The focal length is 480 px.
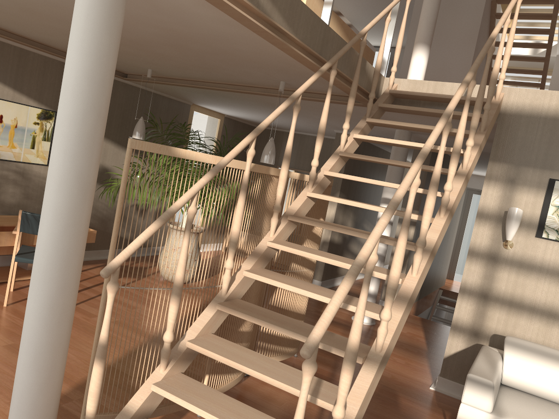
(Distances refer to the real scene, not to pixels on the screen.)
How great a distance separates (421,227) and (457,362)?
2162 millimetres

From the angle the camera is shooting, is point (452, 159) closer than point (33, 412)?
No

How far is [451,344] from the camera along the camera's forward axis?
14.0 ft

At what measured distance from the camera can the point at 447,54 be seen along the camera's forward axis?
786 centimetres

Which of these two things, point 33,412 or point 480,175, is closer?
point 33,412

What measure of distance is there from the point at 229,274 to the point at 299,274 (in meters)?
1.32

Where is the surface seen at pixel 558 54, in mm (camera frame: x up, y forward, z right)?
(3189, 9976, 5743)

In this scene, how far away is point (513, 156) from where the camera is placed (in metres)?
4.06

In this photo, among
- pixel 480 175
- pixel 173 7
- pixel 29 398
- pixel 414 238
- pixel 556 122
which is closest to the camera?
pixel 29 398

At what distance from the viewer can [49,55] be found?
5.33 meters

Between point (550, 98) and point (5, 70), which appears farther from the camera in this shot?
point (5, 70)

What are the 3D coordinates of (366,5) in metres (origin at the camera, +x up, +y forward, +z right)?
(3.95, 9.37, 1.67)

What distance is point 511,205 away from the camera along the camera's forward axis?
4.06m

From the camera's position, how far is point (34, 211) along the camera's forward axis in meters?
5.59

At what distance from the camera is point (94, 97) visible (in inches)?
80.0

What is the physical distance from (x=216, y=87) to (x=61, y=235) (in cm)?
376

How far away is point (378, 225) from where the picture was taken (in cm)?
192

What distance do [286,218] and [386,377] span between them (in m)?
2.04

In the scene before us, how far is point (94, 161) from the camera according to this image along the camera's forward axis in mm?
2092

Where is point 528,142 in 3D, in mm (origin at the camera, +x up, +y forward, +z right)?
(559, 4012, 2065)

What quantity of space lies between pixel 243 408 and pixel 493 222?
2.84 meters

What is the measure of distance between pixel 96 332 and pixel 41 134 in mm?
3700

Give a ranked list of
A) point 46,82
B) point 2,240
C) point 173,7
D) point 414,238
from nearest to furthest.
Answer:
point 173,7 < point 2,240 < point 46,82 < point 414,238
